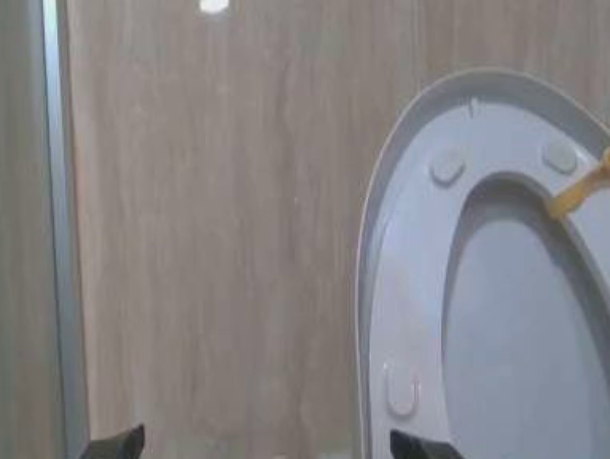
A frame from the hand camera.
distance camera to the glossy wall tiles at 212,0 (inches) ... 35.4
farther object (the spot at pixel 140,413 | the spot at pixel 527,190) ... spot at pixel 140,413
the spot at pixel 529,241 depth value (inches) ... 26.1
